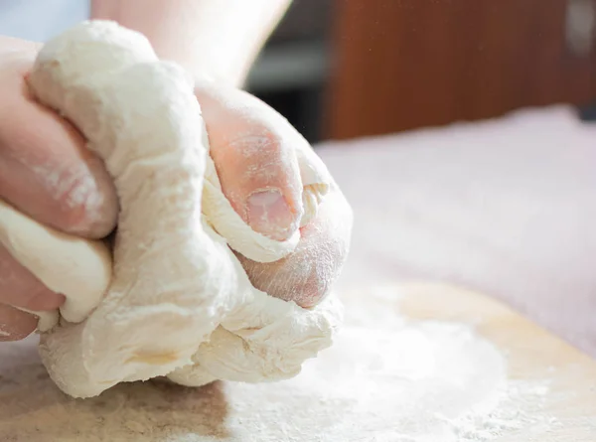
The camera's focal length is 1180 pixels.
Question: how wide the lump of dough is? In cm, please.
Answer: About 11.5 centimeters, judging by the image.

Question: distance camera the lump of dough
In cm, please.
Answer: The lump of dough sits about 35.0 centimeters away.

